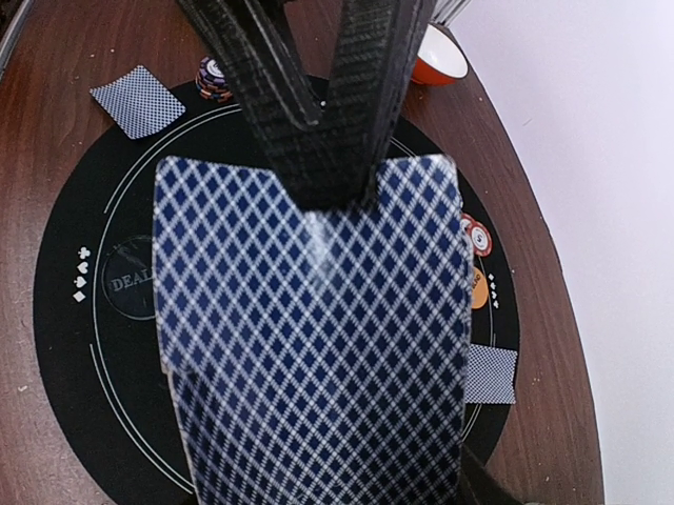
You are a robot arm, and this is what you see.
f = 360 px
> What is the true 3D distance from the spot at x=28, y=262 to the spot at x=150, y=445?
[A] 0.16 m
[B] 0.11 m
A
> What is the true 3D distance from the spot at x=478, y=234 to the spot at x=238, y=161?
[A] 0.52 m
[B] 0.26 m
B
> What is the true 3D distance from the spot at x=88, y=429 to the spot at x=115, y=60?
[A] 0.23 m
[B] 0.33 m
B
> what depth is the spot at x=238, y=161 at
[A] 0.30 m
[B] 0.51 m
A
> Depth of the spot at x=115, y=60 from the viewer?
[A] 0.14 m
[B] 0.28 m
B
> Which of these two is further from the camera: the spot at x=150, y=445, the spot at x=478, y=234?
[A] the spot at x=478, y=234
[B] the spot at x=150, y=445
A
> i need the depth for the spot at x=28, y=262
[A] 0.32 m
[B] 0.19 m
B
